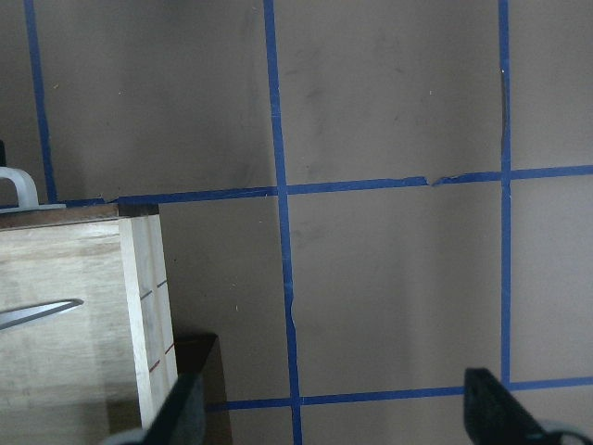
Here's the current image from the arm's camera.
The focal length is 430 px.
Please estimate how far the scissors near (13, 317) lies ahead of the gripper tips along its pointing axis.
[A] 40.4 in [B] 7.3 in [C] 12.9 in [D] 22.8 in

B

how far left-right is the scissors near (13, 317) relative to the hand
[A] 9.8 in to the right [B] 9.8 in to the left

B

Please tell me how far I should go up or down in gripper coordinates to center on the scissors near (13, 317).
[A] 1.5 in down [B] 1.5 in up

A

